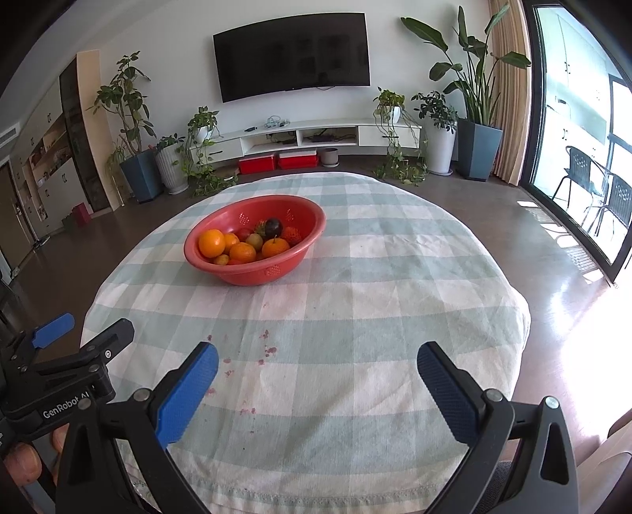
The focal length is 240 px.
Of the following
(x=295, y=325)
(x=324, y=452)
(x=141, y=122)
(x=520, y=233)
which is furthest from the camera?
(x=141, y=122)

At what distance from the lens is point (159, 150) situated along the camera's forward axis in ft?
5.543

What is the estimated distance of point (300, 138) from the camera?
183.5 cm

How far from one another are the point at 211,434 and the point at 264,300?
167mm

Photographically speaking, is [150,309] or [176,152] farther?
[176,152]

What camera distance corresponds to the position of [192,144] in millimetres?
1794

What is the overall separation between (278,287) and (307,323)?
68 millimetres

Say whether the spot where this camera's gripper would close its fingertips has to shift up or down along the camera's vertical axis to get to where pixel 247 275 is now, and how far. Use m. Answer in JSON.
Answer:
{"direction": "up", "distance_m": 0.036}

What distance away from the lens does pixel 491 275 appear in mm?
279

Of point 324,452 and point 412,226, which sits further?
point 412,226

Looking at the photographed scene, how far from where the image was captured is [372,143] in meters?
1.725

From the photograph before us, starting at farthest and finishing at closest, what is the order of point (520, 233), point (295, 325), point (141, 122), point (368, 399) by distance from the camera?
point (141, 122), point (520, 233), point (295, 325), point (368, 399)

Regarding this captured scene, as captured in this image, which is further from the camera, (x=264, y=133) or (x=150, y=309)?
(x=264, y=133)

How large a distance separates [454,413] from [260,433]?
6.54 inches

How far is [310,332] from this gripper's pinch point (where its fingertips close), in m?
0.124

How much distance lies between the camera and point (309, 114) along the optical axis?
74.28 inches

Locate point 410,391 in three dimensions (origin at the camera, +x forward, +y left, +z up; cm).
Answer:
(19.0, -8.4, -10.5)

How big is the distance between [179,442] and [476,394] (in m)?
0.233

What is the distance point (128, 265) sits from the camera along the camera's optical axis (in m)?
0.370

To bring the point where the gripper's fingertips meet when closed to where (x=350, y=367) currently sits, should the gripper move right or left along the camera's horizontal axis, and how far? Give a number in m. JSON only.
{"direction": "right", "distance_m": 0.030}

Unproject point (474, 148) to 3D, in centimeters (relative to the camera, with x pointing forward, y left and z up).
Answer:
(155.0, -135.0, 109.0)

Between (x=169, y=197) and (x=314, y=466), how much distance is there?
2545 millimetres

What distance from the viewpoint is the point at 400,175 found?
67.34 inches

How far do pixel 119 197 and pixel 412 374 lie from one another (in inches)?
131.18

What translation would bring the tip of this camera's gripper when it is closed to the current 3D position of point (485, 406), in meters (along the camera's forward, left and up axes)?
(-0.072, -0.055, -0.007)

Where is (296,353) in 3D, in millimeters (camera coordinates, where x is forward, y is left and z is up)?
(233, 21, -78)

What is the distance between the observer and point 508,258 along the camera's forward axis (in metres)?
1.027
